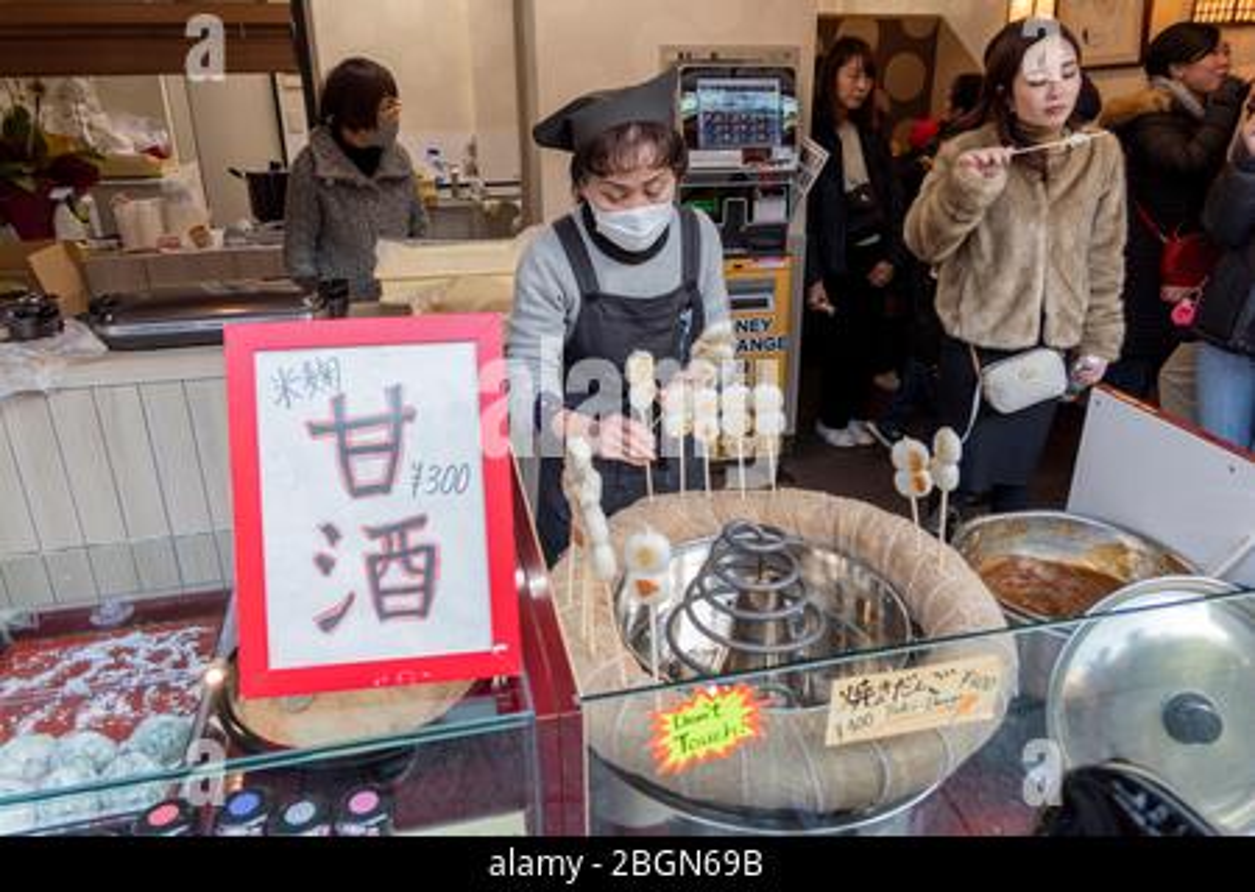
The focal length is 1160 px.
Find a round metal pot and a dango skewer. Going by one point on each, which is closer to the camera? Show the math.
Round metal pot: pixel (1069, 553), depth ~ 173.2 cm
Dango skewer: pixel (651, 583), depth ~ 125.0 cm
Compare the depths: 125.0 < 173.2
Closer to the camera: dango skewer
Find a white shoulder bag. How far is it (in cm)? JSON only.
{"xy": [1019, 383], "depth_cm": 236.3}
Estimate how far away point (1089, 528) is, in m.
1.74
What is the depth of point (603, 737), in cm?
119.1
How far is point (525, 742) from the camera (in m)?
1.16
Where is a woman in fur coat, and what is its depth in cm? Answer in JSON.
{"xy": [1019, 249], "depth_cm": 228.9}
